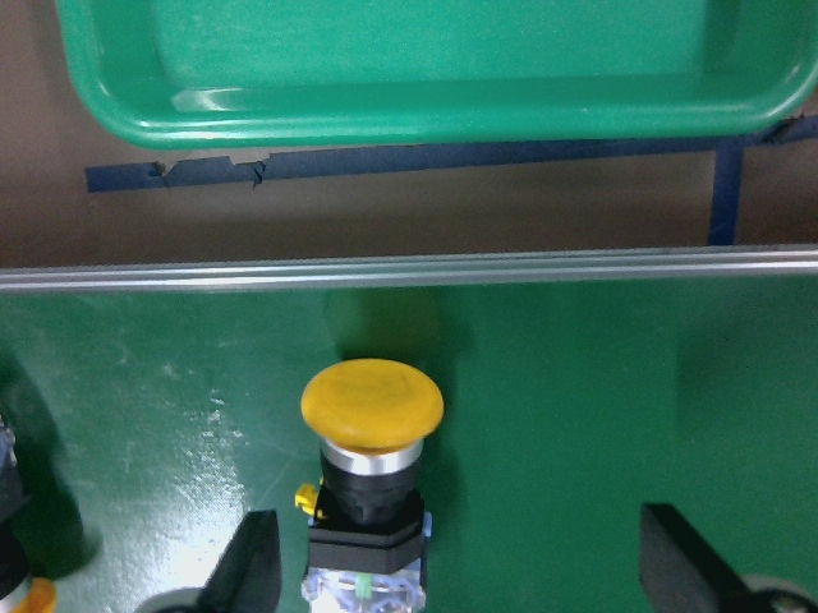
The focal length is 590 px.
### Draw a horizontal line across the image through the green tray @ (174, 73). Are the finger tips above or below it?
below

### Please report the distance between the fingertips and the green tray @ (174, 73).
186 mm

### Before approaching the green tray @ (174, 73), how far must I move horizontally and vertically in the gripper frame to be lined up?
left 100 mm, then up 139 mm

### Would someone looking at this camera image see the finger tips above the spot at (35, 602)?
yes

